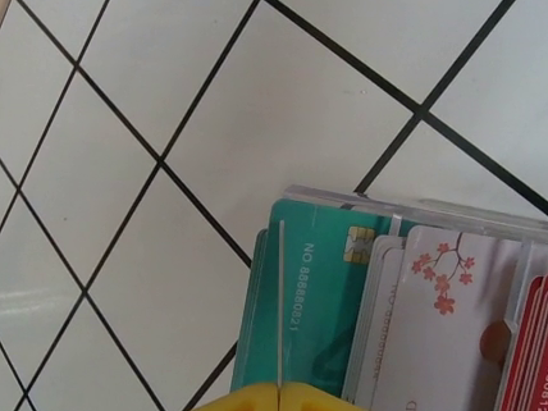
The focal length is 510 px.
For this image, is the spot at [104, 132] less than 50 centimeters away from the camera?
Yes
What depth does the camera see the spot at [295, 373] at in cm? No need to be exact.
15 centimeters
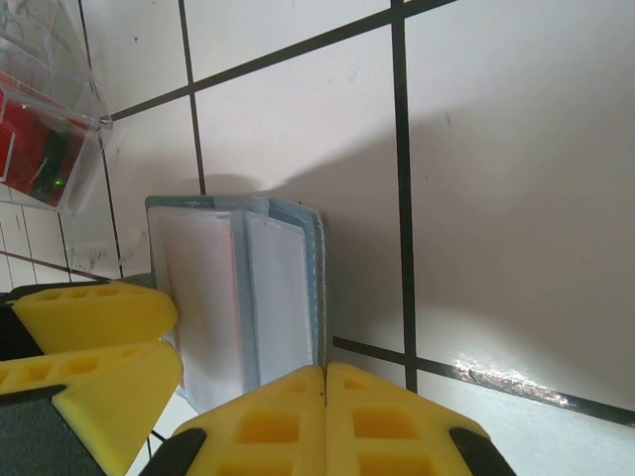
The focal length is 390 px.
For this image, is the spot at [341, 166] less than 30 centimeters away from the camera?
Yes
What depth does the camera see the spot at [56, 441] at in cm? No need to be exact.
11 centimeters
